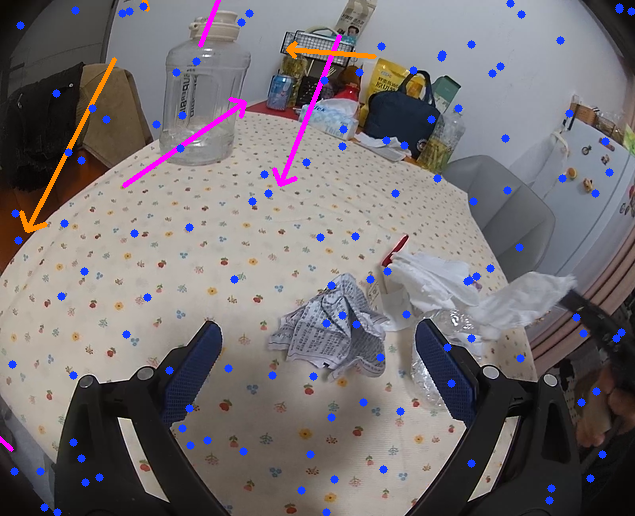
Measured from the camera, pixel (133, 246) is 18 cm away.
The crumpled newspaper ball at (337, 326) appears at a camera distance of 14 cm.
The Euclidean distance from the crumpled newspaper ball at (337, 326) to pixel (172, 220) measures 19 cm.
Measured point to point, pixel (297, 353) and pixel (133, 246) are 17 cm apart.
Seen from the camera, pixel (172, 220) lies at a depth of 21 cm.
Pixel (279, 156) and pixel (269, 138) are 9 cm apart.
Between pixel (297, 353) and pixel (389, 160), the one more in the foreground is pixel (297, 353).
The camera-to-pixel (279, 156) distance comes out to 38 cm.
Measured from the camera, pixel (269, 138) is 44 cm away.
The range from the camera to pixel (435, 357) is 9 cm.
